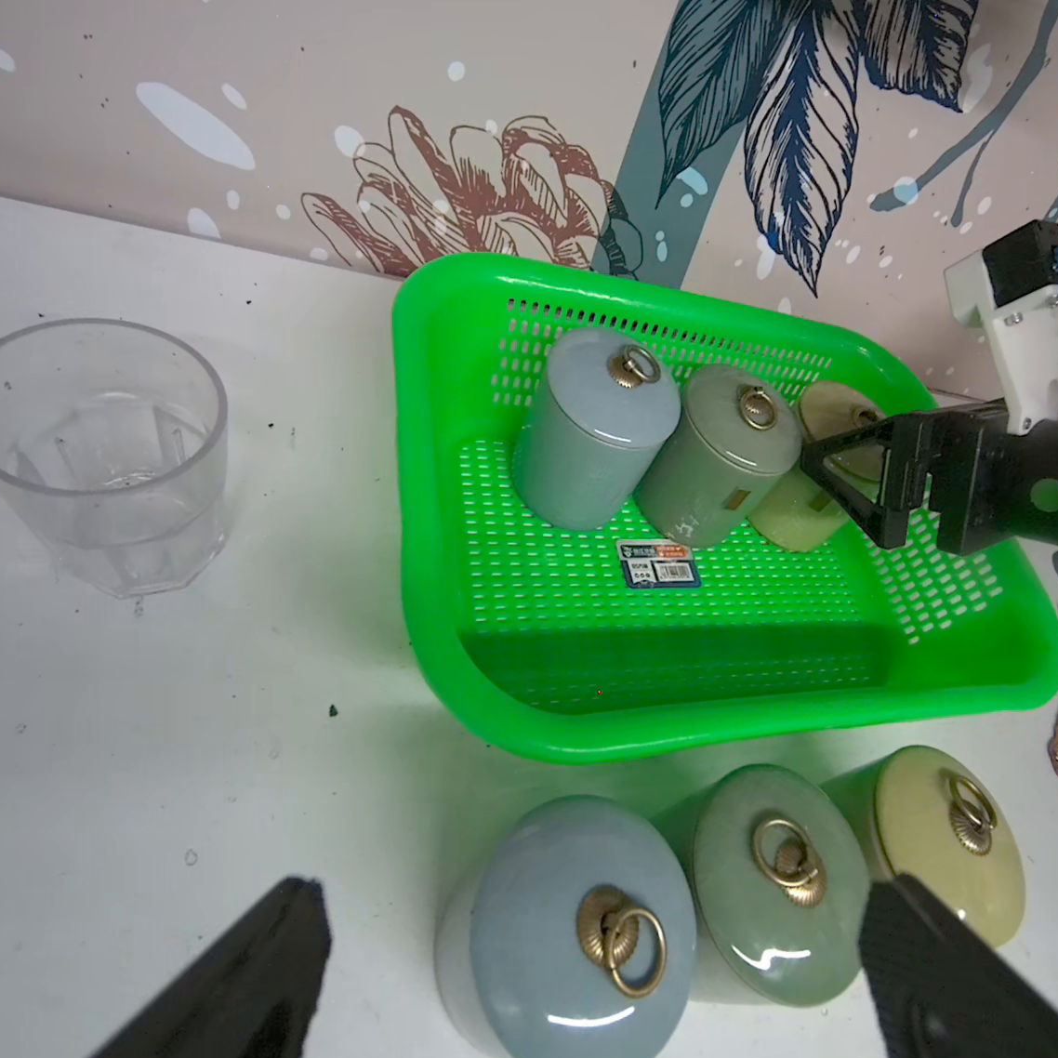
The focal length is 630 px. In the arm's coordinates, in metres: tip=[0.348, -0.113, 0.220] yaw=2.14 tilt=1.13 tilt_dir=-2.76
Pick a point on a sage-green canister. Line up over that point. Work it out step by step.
Sage-green canister: at (761, 839)
Spot straight below the gripper: (414, 982)
Error right in the image ≈ 0.109 m
Error up in the image ≈ 0.039 m
Image right, in the arm's axes = (cos(yaw), sin(yaw)) = (cos(2.14), sin(2.14)) = (-0.539, 0.842)
Image up, in the arm's axes = (-sin(yaw), cos(yaw)) = (-0.842, -0.539)
Move = error right × image right + error up × image up = 0.109 × (-0.539, 0.842) + 0.039 × (-0.842, -0.539) = (-0.092, 0.071) m
Target = tip + move = (0.348, -0.113) + (-0.092, 0.071) = (0.256, -0.042) m
Distance to move = √((-0.092)² + 0.071²) = 0.116 m
Lined up before moving (within 0.02 m)? 0.116 ≥ 0.02, so no
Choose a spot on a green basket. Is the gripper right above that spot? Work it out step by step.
Green basket: at (582, 667)
Spot straight below the gripper: (414, 982)
Error right in the image ≈ 0.067 m
Error up in the image ≈ 0.136 m
Image right, in the arm's axes = (cos(yaw), sin(yaw)) = (cos(2.14), sin(2.14)) = (-0.539, 0.842)
Image up, in the arm's axes = (-sin(yaw), cos(yaw)) = (-0.842, -0.539)
Move = error right × image right + error up × image up = 0.067 × (-0.539, 0.842) + 0.136 × (-0.842, -0.539) = (-0.151, -0.017) m
Target = tip + move = (0.348, -0.113) + (-0.151, -0.017) = (0.197, -0.130) m
Distance to move = √((-0.151)² + (-0.017)²) = 0.152 m
Lined up (within 0.02 m)? 0.152 ≥ 0.02, so no
